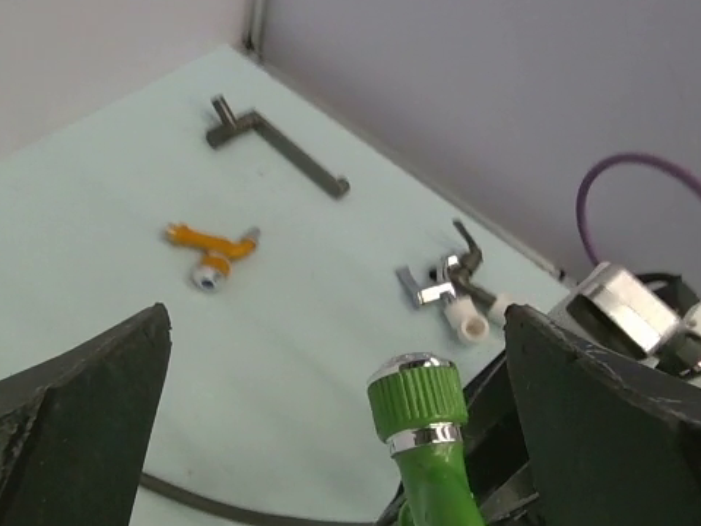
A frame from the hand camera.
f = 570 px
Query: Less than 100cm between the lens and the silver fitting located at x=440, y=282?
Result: Yes.
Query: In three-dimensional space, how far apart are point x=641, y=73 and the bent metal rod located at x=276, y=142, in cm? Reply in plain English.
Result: As the crow flies, point x=641, y=73 to the bent metal rod located at x=276, y=142 is 48.5cm.
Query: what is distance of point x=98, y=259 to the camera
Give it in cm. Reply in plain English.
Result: In camera coordinates, point x=98, y=259 has a depth of 66.9cm.
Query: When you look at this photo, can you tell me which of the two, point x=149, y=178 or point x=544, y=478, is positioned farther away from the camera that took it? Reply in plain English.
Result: Measured from the camera, the farther of point x=149, y=178 and point x=544, y=478 is point x=149, y=178.
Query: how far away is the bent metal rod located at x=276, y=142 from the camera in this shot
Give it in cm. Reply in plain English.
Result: From the lens, the bent metal rod located at x=276, y=142 is about 83.4cm away.
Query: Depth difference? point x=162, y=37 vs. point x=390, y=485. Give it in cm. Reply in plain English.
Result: The depth offset of point x=162, y=37 relative to point x=390, y=485 is 20.0cm.
